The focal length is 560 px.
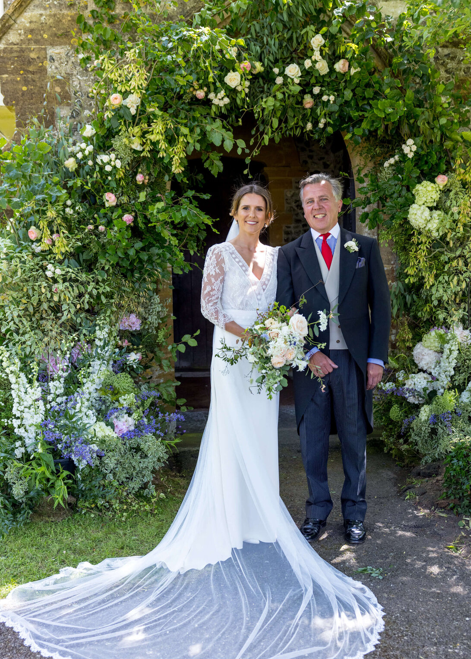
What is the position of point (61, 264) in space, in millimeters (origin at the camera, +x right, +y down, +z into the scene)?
(-1173, -435, 3749)

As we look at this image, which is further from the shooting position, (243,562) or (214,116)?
(214,116)

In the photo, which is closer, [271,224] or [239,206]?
[239,206]

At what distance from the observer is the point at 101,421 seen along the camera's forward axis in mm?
3532

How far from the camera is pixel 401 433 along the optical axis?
4.29 metres

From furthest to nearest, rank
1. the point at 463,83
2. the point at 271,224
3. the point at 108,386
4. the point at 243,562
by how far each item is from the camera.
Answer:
the point at 271,224 → the point at 463,83 → the point at 108,386 → the point at 243,562

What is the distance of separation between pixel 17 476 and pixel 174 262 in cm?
177

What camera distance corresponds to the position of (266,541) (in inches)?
115

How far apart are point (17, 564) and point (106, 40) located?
11.1 feet

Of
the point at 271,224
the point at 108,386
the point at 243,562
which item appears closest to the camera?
the point at 243,562

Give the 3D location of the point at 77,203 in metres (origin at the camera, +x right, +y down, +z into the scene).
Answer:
(-1.07, -0.86, 3.79)

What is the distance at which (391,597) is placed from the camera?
2.49m

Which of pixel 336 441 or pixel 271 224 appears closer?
pixel 336 441

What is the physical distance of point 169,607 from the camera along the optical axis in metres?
2.36

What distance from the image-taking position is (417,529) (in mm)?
3245

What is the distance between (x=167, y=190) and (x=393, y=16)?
7.09 ft

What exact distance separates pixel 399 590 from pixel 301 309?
1.47m

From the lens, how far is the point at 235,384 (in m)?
3.03

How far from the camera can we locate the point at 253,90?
4139 millimetres

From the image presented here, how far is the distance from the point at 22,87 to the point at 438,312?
352 cm

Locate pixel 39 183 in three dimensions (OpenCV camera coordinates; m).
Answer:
(-1.29, -0.97, 3.69)

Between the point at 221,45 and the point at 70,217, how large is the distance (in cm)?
148

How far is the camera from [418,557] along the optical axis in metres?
2.88
